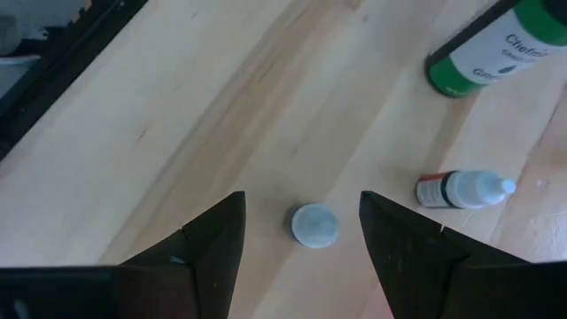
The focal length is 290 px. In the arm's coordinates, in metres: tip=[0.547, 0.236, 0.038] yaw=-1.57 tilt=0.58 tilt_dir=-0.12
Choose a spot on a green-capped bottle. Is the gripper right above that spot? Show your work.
Green-capped bottle: pixel (516, 35)
Spot straight below the gripper: (300, 211)
Error right in the picture ≈ 0.085 m
Error up in the picture ≈ 0.069 m
Picture right, in the arm's axes = (cos(yaw), sin(yaw)) = (cos(-1.57), sin(-1.57)) = (0.001, -1.000)
Picture up, in the arm's axes = (-sin(yaw), cos(yaw)) = (1.000, 0.001)
Move = error right × picture right + error up × picture up = 0.085 × (0.001, -1.000) + 0.069 × (1.000, 0.001) = (0.069, -0.085) m
Goal = tip + move = (0.547, 0.236) + (0.069, -0.085) = (0.616, 0.151) m
Distance to move = √(0.069² + (-0.085)²) = 0.109 m
Lined up (within 0.02 m)? 0.109 ≥ 0.02, so no
